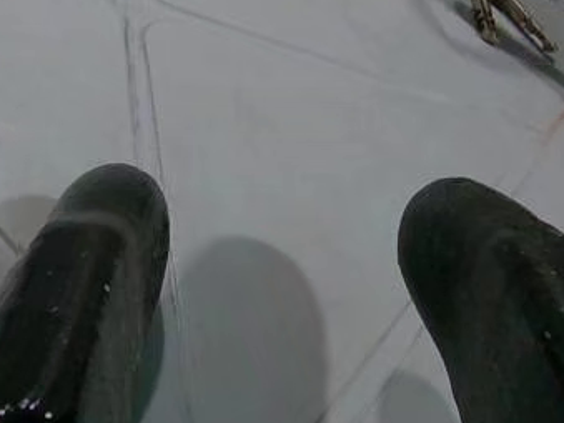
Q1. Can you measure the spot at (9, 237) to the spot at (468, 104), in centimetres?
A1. ~14.6 centimetres

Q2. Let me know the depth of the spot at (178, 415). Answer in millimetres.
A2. ~105 millimetres

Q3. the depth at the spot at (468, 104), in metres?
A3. ~0.208 metres

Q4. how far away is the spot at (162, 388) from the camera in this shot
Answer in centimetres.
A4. ~10.6 centimetres

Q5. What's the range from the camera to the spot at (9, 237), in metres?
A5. ~0.112 metres

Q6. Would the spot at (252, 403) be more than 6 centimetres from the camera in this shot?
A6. yes

